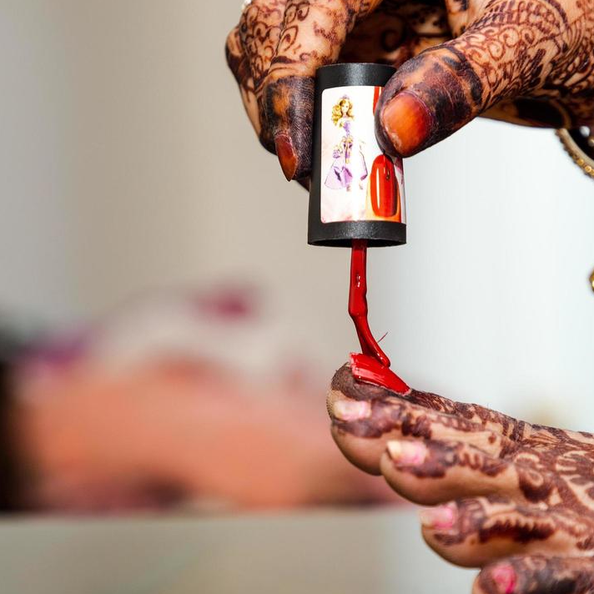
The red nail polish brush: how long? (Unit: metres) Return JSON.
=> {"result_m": 0.072}
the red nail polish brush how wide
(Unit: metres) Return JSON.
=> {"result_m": 0.021}
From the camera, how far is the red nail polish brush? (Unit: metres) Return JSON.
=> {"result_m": 0.367}
